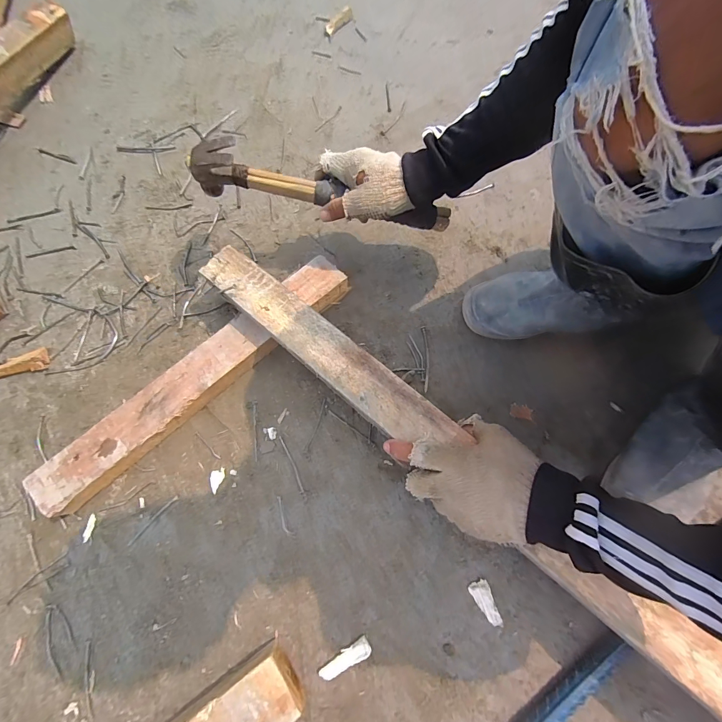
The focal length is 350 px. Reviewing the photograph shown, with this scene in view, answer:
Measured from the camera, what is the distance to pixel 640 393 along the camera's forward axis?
50.7cm

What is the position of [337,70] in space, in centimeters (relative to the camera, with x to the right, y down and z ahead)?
(-4.7, -57.8, 69.8)

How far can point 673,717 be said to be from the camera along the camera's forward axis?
39.7 cm

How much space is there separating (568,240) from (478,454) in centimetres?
20.8

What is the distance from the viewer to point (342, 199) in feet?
1.41

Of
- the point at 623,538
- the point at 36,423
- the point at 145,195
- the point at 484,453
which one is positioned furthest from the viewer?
the point at 145,195

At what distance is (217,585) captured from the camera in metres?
0.41

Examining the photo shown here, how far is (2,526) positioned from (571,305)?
774 mm

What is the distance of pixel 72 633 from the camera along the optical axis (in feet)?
1.30

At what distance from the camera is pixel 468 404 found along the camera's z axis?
0.49 m

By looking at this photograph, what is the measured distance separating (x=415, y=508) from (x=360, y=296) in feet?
1.01

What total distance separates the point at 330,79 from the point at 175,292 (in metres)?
0.52

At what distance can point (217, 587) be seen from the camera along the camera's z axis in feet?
1.36

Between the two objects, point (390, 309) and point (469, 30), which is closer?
point (390, 309)

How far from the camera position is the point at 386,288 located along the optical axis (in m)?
0.55

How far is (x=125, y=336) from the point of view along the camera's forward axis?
508 mm

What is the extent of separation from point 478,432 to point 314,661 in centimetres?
31.7

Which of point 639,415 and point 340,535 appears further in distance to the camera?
point 639,415

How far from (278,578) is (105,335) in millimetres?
410

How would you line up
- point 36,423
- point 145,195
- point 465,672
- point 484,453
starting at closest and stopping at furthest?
point 484,453 < point 465,672 < point 36,423 < point 145,195

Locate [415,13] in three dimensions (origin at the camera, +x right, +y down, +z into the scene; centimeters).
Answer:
(12.0, -76.4, 77.2)

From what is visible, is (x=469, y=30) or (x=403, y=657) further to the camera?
(x=469, y=30)

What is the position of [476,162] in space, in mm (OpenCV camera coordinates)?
(133, -229, 406)
